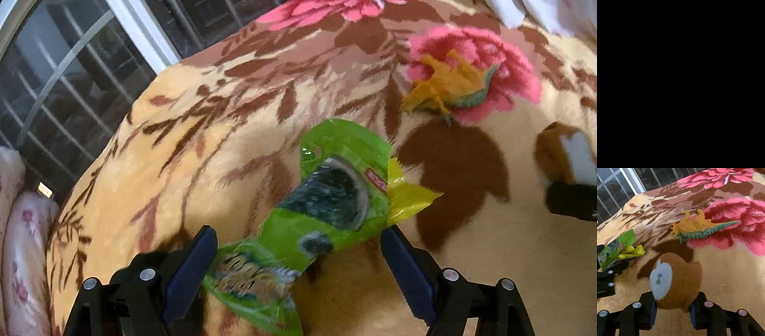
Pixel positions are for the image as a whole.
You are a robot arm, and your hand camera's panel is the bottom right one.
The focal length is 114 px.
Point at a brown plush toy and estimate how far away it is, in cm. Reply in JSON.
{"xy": [678, 285], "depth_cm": 8.2}
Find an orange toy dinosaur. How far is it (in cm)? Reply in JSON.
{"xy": [698, 229], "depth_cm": 16.9}
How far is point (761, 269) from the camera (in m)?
0.113
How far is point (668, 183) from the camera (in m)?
0.549
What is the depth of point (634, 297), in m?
0.166
